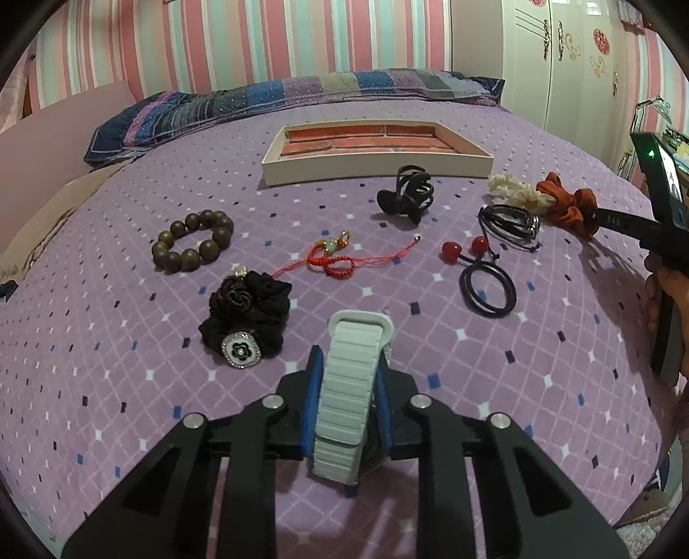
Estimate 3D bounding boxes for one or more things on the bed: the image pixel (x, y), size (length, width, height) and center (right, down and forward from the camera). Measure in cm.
- black flower scrunchie: [255, 303], [5.9, 4.5, 3.2], [-6.3, 2.2, 15.7] cm

